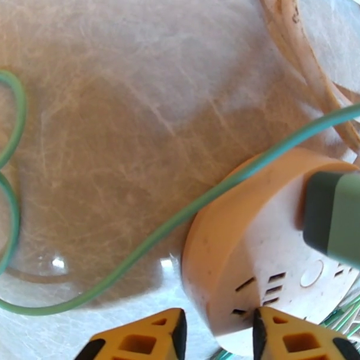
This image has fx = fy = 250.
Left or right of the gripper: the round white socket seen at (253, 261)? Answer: right
